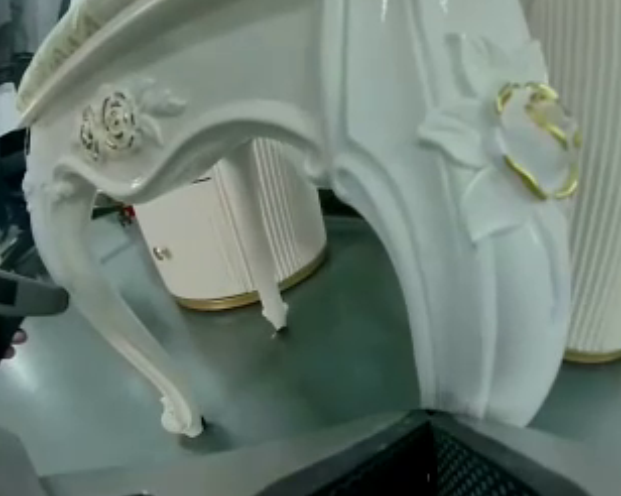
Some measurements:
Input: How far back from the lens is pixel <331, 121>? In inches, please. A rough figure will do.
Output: approximately 3in
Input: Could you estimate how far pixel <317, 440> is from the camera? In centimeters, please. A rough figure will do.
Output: approximately 9cm
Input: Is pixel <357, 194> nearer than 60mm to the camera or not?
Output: no
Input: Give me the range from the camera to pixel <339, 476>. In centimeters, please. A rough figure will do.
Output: approximately 6cm
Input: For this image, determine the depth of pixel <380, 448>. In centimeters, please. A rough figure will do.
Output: approximately 8cm
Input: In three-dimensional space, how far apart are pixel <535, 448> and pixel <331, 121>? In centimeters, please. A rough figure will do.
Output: approximately 10cm
